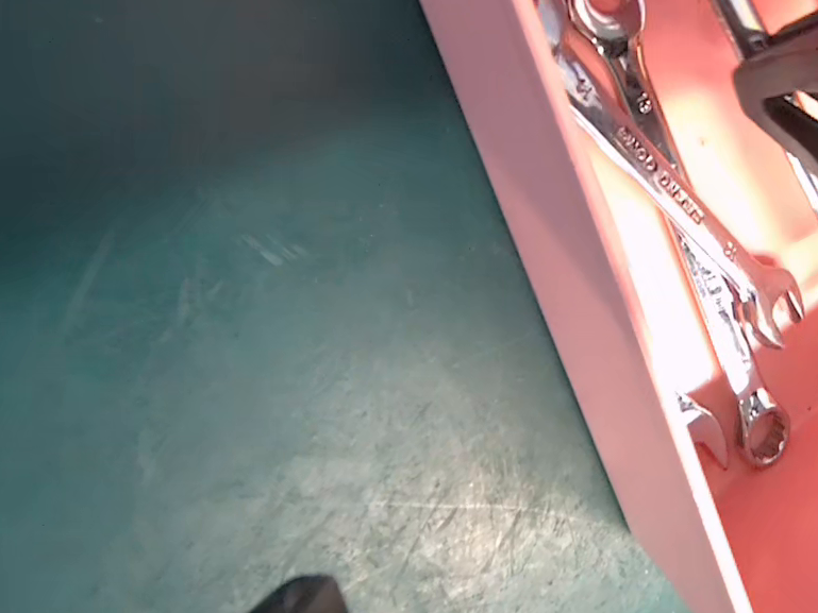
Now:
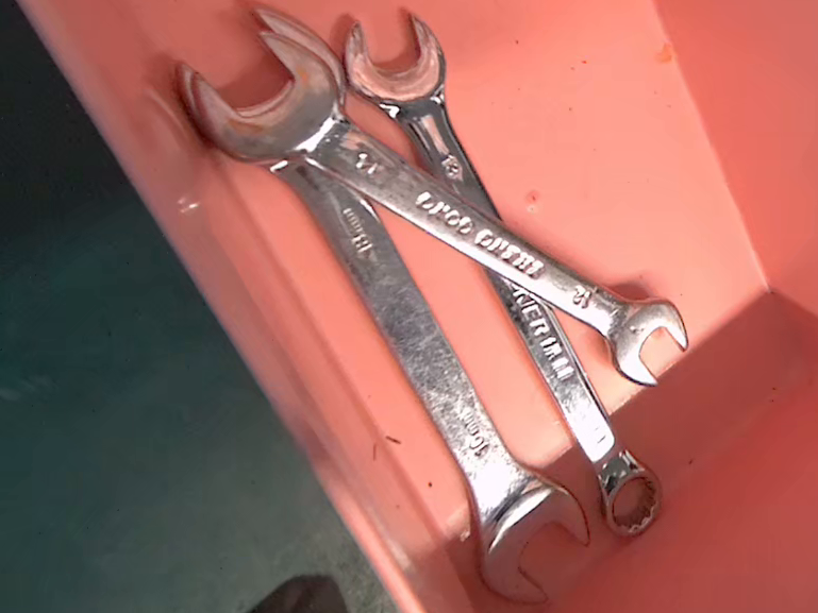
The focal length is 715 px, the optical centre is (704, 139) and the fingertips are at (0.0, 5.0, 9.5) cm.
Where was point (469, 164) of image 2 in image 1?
[657, 106]
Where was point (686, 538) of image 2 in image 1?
[813, 473]
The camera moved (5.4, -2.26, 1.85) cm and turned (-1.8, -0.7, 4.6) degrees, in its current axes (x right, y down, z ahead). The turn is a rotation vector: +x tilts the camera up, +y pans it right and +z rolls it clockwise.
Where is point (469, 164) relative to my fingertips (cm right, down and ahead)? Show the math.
In image 1: (657, 106)
Lens distortion: small
Corrected for the turn = (657, 106) rotated by (1.8, 0.7, -4.6) degrees = (662, 87)
Shift in x = 662 - 469 = 193 px
Pixels from centre = 662 - 704 = -42 px
Depth = (focal length * move right - pixels from centre * move ahead) / shift = (715 * 5.4 - (-42) * 1.85) / 193 = (3861 - (-77.7)) / 193 = 3938.7 / 193 = 20.4 cm
Right of the camera = (x - centre x) * depth / focal length = (469 - 704) * 20.4 / 715 = -6.7 cm
Down from the camera = (y - centre y) * depth / focal length = (164 - 139) * 20.4 / 715 = 0.7 cm
From the fingertips = (right, down, depth) - fingertips = (-6.7, 0.7, 20.4) - (0.0, 5.0, 9.5) = (-6.7, -4.3, 10.9) cm
Would the fingertips close on that exact spot? no
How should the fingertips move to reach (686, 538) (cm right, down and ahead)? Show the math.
In image 1: (813, 473)
Lens distortion: small
Corrected for the turn = (813, 473) rotated by (1.8, 0.7, -4.6) degrees = (846, 437)
Shift in x = 846 - 686 = 160 px
Pixels from centre = 846 - 704 = 142 px
Depth = (focal length * move right - pixels from centre * move ahead) / shift = (715 * 5.4 - 142 * 1.85) / 160 = (3861 - 262.7) / 160 = 3598.3 / 160 = 22.5 cm
Right of the camera ≈ -0.6 cm
Down from the camera ≈ 11.8 cm
From the fingertips = (right, down, depth) - fingertips = (-0.6, 11.8, 22.5) - (0.0, 5.0, 9.5) = (-0.6, 6.8, 13.0) cm
Would the fingertips close on that exact spot? no
